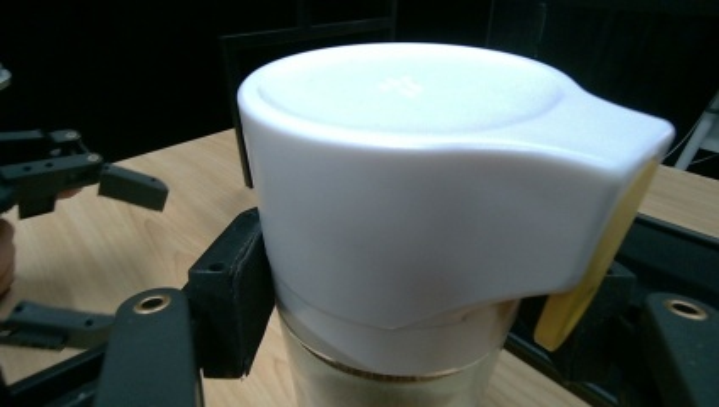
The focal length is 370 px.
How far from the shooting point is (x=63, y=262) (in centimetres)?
24.1

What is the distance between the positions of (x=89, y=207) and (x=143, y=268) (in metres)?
0.107

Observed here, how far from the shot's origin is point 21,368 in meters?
0.191

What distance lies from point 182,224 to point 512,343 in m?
0.236

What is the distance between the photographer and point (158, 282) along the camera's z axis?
0.740ft

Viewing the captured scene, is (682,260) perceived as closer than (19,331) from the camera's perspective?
No

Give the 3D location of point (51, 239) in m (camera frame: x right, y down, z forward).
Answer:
(-0.219, 0.025, 0.261)

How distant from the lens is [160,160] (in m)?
0.368

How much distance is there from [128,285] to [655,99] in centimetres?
206.6

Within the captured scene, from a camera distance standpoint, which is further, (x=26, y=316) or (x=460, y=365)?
(x=26, y=316)

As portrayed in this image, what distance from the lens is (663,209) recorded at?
0.287m

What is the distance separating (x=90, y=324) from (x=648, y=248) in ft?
1.048

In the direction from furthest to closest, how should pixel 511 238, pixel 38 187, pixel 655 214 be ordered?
pixel 655 214 → pixel 38 187 → pixel 511 238

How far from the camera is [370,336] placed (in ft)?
0.215

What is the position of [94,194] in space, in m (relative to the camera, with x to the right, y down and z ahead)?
(-0.227, -0.010, 0.314)

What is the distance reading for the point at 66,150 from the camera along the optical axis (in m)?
0.214

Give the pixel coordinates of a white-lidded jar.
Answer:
(441,195)

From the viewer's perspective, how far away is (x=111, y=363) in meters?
0.054
